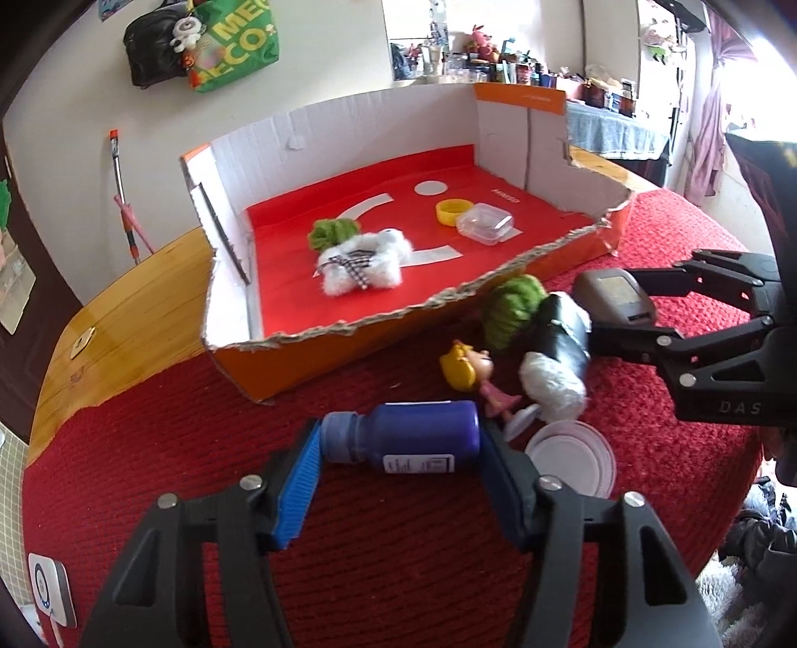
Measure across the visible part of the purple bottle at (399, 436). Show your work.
Actual span ≈ 2.6 cm
Endpoints: (398, 402), (401, 473)
Span in pixels = √((401 - 398)² + (473 - 402)²) = 71 px
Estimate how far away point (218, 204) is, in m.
0.186
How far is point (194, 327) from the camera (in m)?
0.199
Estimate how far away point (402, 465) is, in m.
0.102
